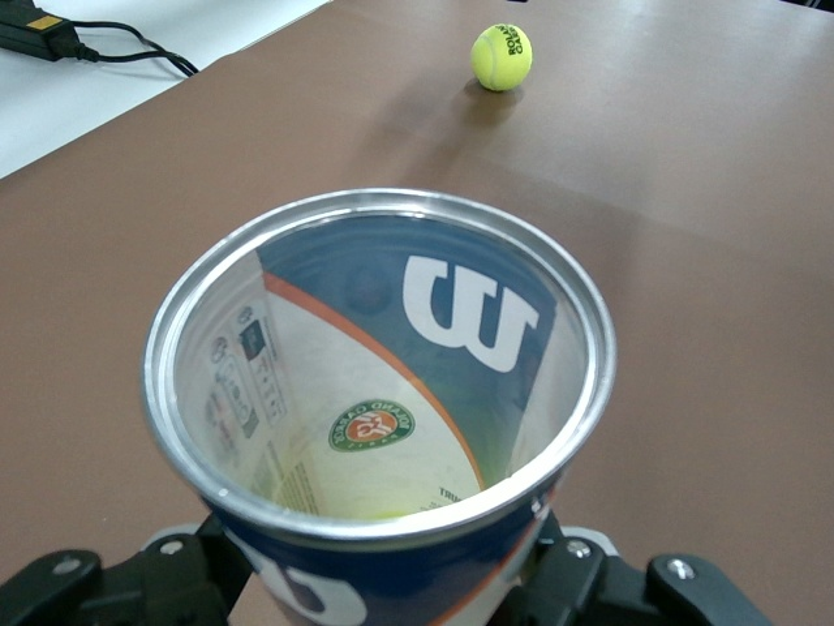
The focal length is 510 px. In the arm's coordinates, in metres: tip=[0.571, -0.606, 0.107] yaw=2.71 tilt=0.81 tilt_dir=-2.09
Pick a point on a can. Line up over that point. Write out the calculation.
Can: pixel (378, 372)
Going straight down, the gripper lands at: (382, 590)
Gap right in the picture ≈ -0.005 m
Gap up in the picture ≈ 0.030 m
Picture right, in the arm's axes = (cos(yaw), sin(yaw)) = (cos(2.71), sin(2.71)) = (-0.908, 0.418)
Picture up, in the arm's axes = (-sin(yaw), cos(yaw)) = (-0.418, -0.908)
Move = gap right × picture right + gap up × picture up = -0.005 × (-0.908, 0.418) + 0.030 × (-0.418, -0.908) = (-0.008, -0.029) m
New position = tip + move = (0.571, -0.606) + (-0.008, -0.029) = (0.563, -0.635) m
Length of the move = √((-0.008)² + (-0.029)²) = 0.030 m
Already lined up (within 0.02 m)? 0.030 ≥ 0.02, so no
